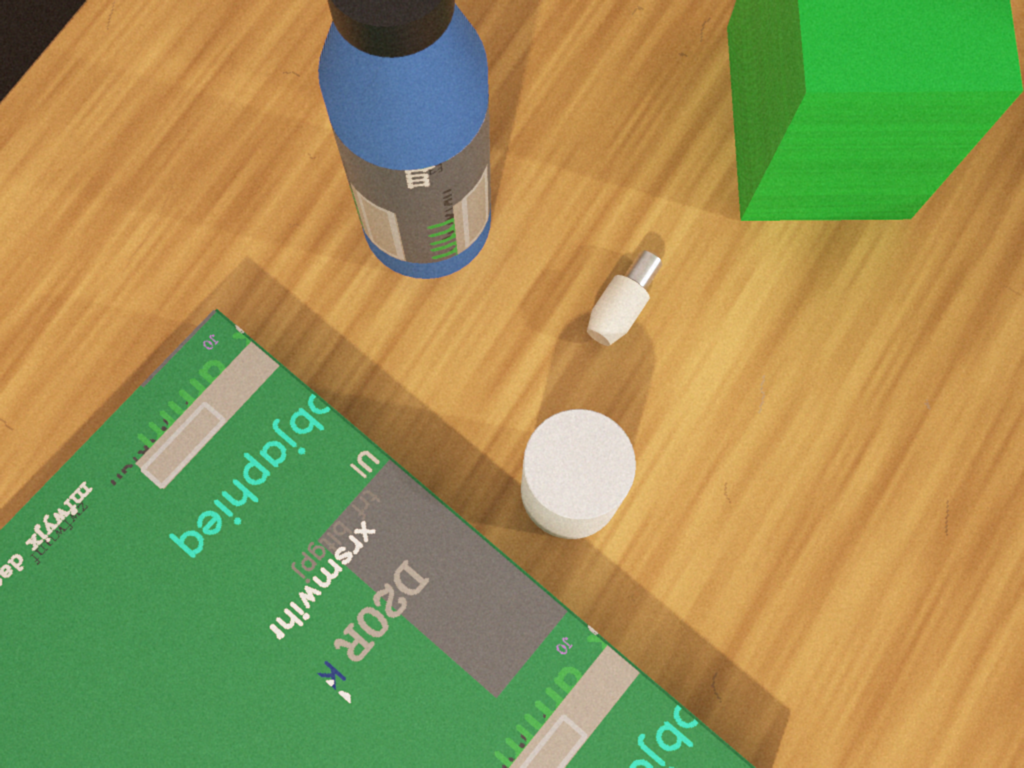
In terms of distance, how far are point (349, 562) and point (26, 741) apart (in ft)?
0.340

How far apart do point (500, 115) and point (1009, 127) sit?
0.183 m

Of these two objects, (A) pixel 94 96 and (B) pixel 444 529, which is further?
(A) pixel 94 96

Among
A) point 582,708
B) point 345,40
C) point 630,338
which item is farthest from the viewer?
point 630,338

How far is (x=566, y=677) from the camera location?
331 mm

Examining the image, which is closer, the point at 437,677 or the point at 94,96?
the point at 437,677

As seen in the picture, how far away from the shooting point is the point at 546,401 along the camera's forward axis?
0.380 metres

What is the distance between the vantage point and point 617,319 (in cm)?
37.4

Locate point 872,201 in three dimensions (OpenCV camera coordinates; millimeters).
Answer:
(122, -62, 383)

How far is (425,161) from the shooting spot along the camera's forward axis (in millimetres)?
306

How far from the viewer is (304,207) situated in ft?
1.305

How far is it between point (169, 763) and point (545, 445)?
0.140 metres

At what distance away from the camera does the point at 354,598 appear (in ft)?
1.102

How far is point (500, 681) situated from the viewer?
1.083 feet

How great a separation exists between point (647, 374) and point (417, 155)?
0.122 m

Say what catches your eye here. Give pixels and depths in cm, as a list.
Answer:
- cylinder (576, 473): 32.8 cm

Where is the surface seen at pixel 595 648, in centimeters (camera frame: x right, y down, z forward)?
(2.4, 7.7, 33.3)

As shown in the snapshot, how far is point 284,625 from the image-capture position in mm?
334
